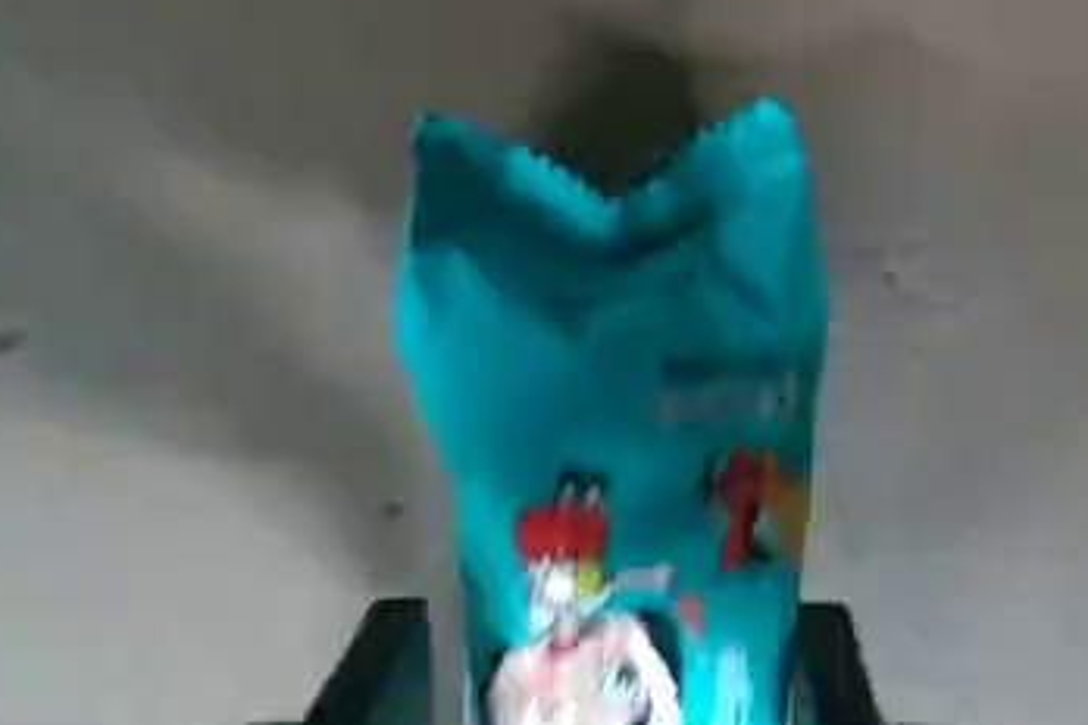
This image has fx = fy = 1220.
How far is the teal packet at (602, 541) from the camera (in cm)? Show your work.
Real size: about 3.9 cm
Edge pixels: (458, 546), (801, 535)
Size in the image = sqrt((801 - 458)^2 + (546 - 535)^2) = 343 px
Depth = focal length * real size / size in the image = 1220 * 3.9 / 343 = 13.9 cm
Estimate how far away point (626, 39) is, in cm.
16.9
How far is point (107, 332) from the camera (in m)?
0.161
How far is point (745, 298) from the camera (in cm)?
14.1
